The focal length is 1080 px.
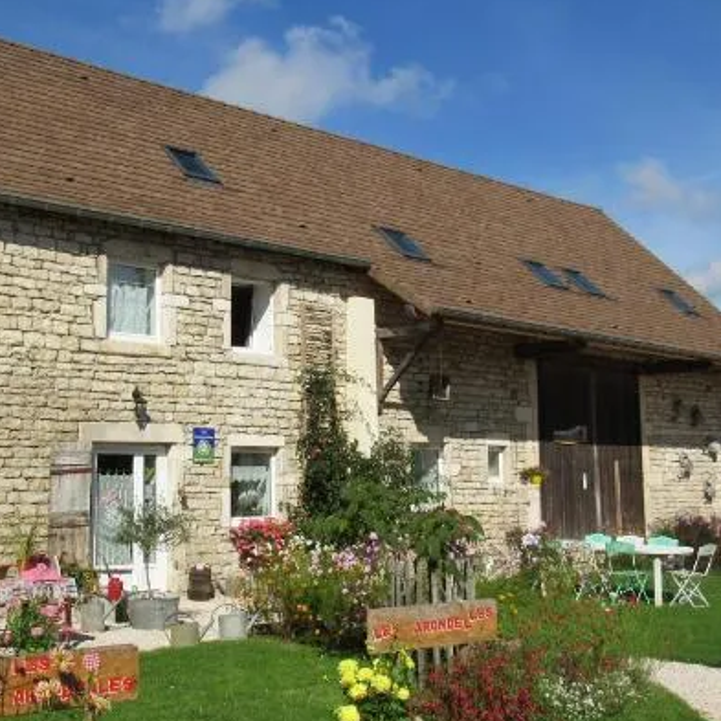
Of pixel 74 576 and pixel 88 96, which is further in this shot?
pixel 88 96

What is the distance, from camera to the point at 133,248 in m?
12.5

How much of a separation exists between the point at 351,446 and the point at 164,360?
2794 mm

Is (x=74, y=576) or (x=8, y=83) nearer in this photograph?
(x=74, y=576)

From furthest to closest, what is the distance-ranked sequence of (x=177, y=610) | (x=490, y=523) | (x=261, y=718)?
(x=490, y=523) → (x=177, y=610) → (x=261, y=718)

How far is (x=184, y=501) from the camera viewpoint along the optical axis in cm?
1250

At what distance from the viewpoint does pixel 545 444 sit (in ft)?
56.9

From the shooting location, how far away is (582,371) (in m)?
18.2

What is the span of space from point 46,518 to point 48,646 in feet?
21.2

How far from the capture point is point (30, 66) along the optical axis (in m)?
14.6

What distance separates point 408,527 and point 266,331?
5400 mm

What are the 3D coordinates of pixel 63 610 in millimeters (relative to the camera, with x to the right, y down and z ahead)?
(-2333, 1960, 8369)

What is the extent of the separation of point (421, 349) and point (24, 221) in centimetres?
562

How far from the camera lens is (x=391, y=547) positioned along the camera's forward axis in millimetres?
8985

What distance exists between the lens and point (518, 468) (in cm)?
1677

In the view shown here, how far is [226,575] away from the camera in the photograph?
12767 mm

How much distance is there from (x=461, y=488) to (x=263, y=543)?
3965 millimetres

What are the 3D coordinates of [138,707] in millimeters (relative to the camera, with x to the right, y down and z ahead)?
(-1459, 2281, 7026)

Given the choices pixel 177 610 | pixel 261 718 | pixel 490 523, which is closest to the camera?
pixel 261 718

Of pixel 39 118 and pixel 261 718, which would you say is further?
pixel 39 118

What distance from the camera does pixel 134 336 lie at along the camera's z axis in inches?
495

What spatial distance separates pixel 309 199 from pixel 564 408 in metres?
5.49

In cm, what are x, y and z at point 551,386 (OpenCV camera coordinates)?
(307, 42, 1762)
